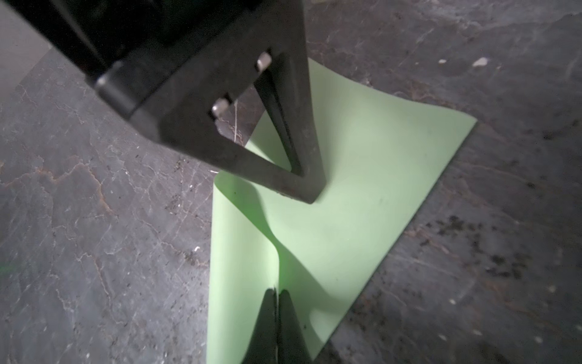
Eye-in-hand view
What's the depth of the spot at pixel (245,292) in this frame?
4.3 inches
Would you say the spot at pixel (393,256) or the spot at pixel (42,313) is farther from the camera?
the spot at pixel (42,313)
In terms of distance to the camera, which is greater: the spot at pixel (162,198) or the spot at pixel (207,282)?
the spot at pixel (162,198)
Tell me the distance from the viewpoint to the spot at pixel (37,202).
8.0 inches
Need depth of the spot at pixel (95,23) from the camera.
1.7 inches
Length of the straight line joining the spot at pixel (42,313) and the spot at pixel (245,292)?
6.8 inches
